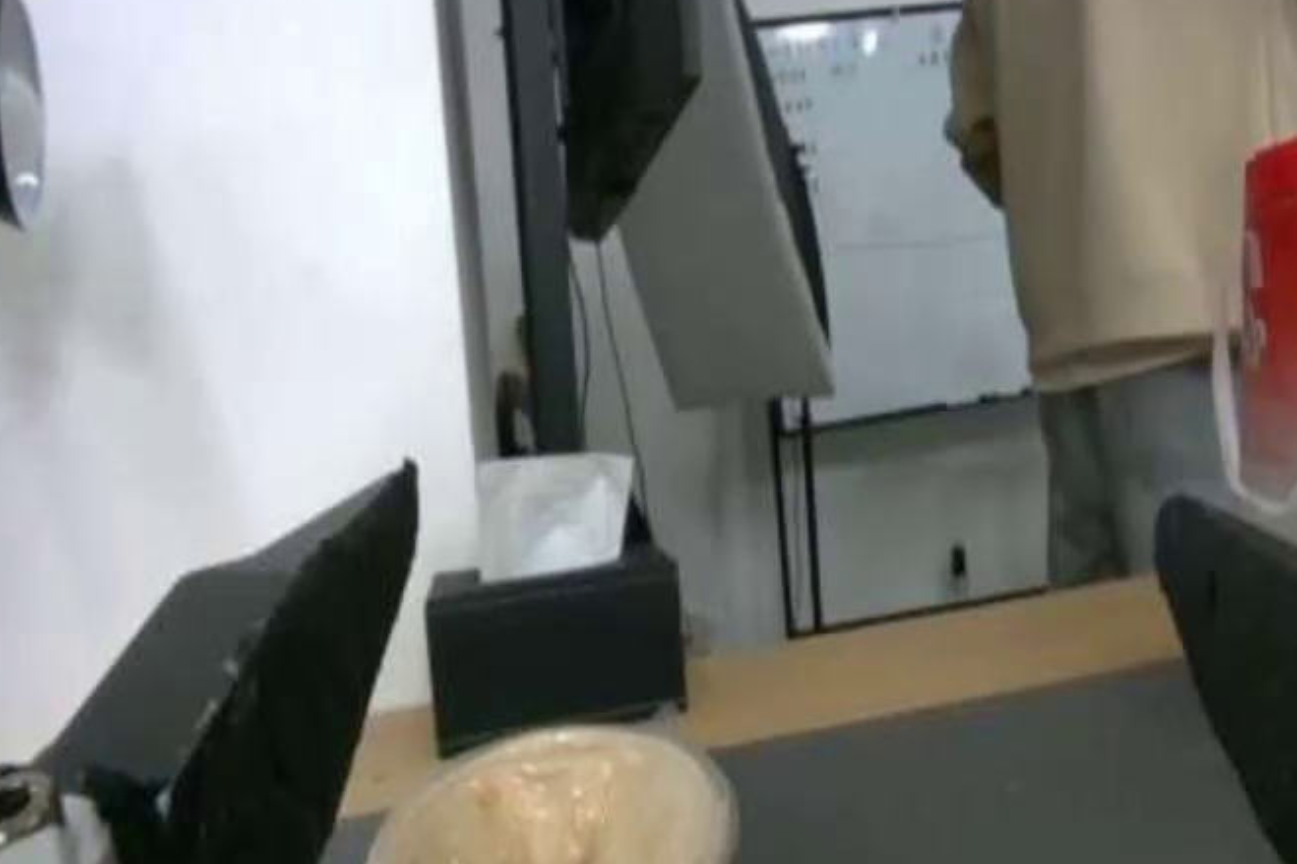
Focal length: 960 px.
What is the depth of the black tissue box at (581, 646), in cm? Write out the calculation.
True size ≈ 19.7 cm
Opposite edges: (431, 667), (681, 633)
Size in the image = sqrt((681 - 431)^2 + (667 - 633)^2) = 252 px
Distance = focal length * true size / size in the image = 960 * 19.7 / 252 = 75.0 cm
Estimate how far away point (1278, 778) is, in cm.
10.2
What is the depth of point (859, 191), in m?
3.07
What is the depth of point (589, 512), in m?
0.82
